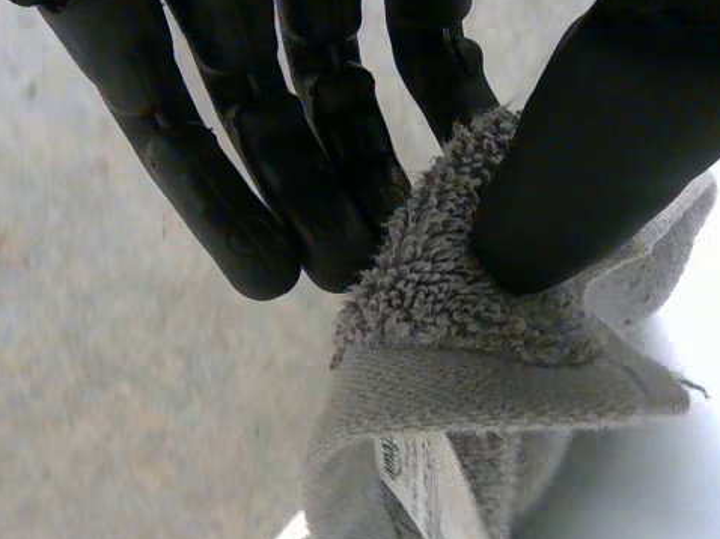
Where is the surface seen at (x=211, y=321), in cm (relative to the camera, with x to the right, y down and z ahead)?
(-15.4, 5.5, 62.7)

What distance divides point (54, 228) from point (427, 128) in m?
0.425

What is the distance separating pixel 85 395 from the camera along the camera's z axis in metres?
0.579

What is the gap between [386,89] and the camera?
72.0cm

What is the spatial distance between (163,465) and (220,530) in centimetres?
9.5

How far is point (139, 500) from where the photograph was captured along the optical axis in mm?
594

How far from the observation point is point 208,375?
62.4cm

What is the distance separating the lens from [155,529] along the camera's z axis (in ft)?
1.963

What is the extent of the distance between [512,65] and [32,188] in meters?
0.589

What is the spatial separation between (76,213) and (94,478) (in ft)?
0.838

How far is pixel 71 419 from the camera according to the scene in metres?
0.574

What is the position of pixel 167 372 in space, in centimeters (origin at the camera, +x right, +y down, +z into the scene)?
(-19.3, 10.5, 60.9)

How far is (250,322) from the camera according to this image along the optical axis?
643 millimetres

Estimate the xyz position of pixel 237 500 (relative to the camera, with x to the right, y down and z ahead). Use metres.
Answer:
(-0.131, 0.248, 0.631)

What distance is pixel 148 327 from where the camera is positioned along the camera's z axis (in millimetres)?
603

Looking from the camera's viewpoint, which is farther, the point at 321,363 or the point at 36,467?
the point at 321,363

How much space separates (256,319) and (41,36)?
0.332 metres

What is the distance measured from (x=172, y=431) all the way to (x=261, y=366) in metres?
0.110

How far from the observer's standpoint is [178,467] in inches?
23.99
